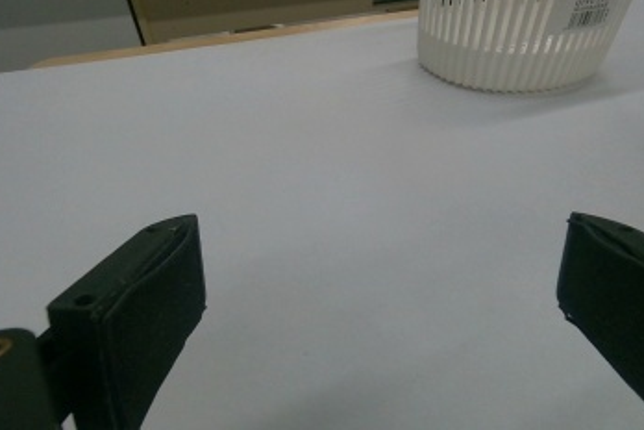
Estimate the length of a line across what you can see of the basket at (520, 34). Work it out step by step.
True size: about 13.7 cm
Edge pixels: (419, 38), (613, 38)
Size in pixels = 613 - 419 = 194 px
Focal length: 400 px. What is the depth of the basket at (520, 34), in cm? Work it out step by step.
Depth = focal length * true size / size in pixels = 400 * 13.7 / 194 = 28.2 cm
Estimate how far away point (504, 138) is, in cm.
24.9
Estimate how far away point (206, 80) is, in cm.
32.4
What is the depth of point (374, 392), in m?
0.131
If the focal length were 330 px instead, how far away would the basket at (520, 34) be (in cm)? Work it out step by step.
Depth = focal length * true size / size in pixels = 330 * 13.7 / 194 = 23.3 cm
